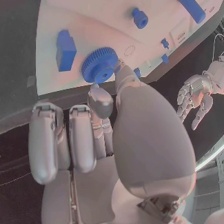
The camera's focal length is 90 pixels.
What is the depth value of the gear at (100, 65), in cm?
14
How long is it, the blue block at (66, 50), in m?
0.03
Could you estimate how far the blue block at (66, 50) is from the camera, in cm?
6
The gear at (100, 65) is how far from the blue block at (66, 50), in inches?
3
